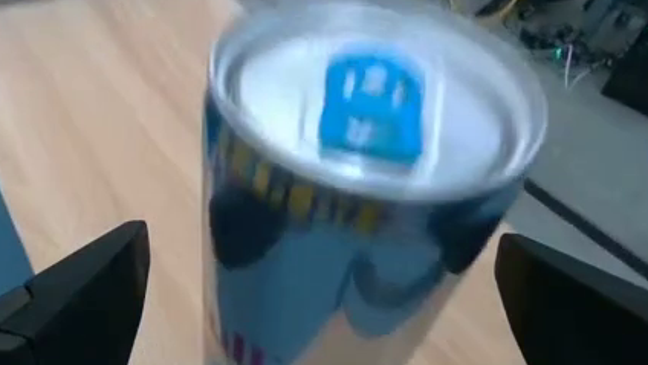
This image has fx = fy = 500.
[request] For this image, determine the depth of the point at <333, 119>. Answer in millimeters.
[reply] 70mm.
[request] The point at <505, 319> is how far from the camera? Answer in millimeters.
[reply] 227mm.
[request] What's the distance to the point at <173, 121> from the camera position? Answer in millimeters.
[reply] 268mm.
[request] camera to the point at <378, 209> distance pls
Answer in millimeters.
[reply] 65mm.
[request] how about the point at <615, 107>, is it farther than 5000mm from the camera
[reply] No.
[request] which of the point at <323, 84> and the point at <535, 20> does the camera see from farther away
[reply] The point at <535, 20>.
